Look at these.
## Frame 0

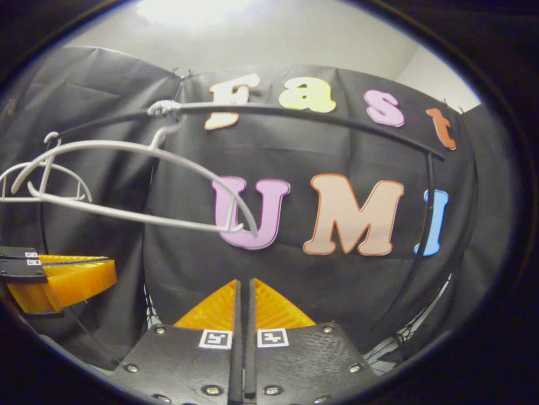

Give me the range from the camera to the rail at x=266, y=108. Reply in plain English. Close to 21.0 cm.
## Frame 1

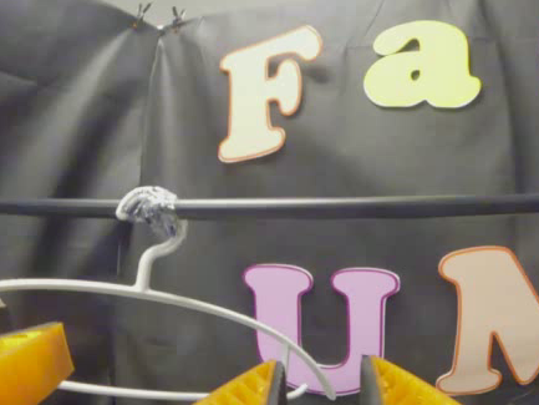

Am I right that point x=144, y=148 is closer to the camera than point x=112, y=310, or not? no
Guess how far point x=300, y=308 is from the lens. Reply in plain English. 70.3 cm from the camera.
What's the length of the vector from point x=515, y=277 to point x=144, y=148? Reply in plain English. Around 86.5 cm.
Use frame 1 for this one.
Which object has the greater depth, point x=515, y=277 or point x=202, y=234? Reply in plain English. Point x=202, y=234, it's more distant.
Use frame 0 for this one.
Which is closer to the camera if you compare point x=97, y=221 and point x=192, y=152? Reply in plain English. Point x=97, y=221 is closer.
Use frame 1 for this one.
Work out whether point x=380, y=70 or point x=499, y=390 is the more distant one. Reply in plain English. Point x=380, y=70, I'd say.
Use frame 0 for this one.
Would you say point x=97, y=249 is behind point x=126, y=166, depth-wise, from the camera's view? no
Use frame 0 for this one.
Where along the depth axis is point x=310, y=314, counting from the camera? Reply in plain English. Somewhere near 54.7 cm.
